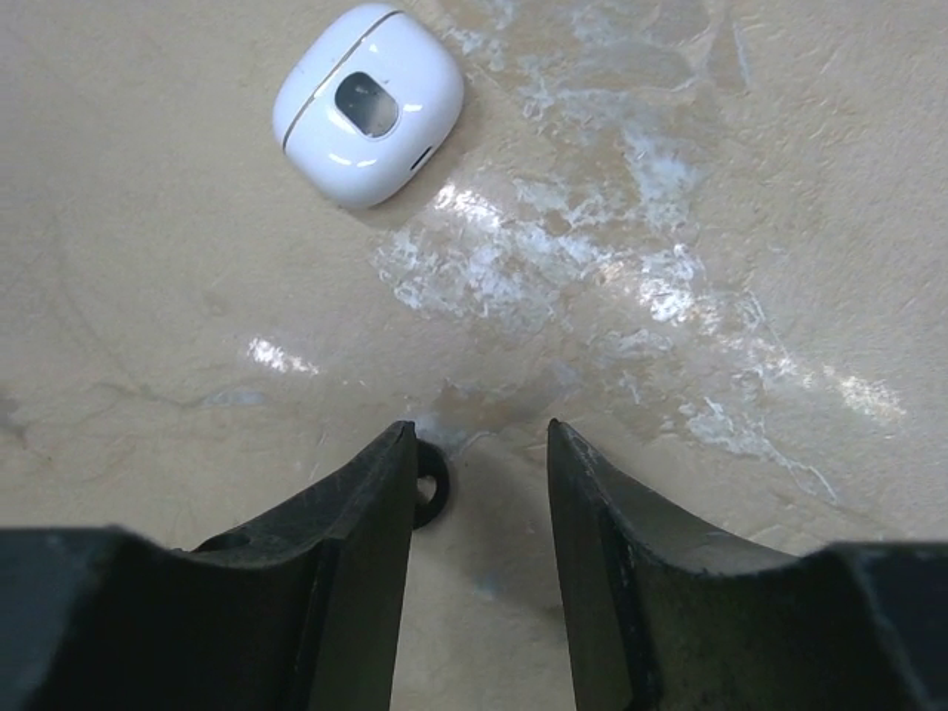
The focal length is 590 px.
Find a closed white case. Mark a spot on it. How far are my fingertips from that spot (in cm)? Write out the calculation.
Where the fingertips would meet: pixel (480, 434), depth ~ 14.9 cm
Closed white case: pixel (368, 101), depth ~ 15.6 cm
Ahead = object depth - fingertip depth = 15.6 - 14.9 = 0.7 cm
Right of the fingertips ~ -3.0 cm
Down from the fingertips ~ -8.9 cm
Straight-line distance = sqrt(ahead**2 + right**2 + down**2) = sqrt(0.7**2 + (-3.0)**2 + (-8.9)**2) = 9.4 cm
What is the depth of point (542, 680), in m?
0.17
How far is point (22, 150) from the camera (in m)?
0.20
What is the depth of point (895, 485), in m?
0.15
